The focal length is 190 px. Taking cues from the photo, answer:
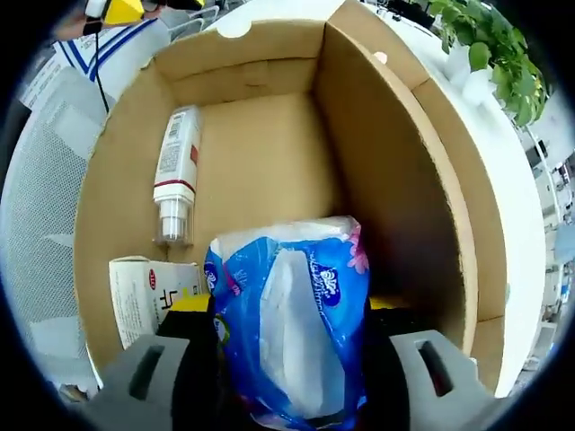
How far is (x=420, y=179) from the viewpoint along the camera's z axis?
0.06 meters

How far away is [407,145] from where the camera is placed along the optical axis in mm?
67

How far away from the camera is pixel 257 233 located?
87 mm

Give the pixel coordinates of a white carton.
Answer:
(144,291)

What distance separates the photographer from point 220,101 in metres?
0.16

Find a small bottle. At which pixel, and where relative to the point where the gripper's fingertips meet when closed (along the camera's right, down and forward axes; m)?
(174,183), offset (-0.088, -0.075, -0.017)

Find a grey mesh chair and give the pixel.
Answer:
[40, 233]

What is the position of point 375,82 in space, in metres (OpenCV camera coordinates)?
(0.046, -0.069, 0.075)

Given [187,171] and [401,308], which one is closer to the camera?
[401,308]

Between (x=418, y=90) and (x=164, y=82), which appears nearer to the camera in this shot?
(x=164, y=82)

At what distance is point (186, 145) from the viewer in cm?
12.2

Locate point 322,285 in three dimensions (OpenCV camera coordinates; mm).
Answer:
(14, 30, 73)

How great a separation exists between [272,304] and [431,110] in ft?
0.83

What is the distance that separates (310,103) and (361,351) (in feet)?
0.66

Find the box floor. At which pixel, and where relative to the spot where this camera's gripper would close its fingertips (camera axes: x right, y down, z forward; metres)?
[260,162], offset (-0.033, -0.096, 0.020)

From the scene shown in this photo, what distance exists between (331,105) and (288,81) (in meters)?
0.06

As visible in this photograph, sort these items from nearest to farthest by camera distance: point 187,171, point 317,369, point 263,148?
point 317,369
point 187,171
point 263,148

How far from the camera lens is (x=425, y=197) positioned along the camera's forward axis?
62 millimetres

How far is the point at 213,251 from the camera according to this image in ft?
0.30

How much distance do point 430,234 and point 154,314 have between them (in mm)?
126

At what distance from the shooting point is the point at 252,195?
140mm
